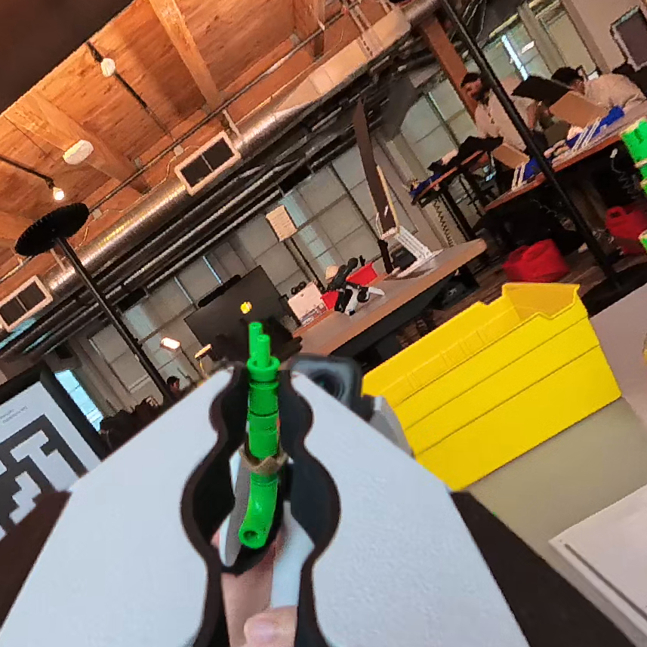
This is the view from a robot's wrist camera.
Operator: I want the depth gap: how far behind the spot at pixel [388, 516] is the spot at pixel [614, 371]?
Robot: 501 millimeters.
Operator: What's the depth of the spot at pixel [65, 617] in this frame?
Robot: 66 millimeters.
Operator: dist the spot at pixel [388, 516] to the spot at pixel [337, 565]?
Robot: 13 millimeters.
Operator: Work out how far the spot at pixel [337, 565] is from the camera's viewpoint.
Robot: 78 millimeters.
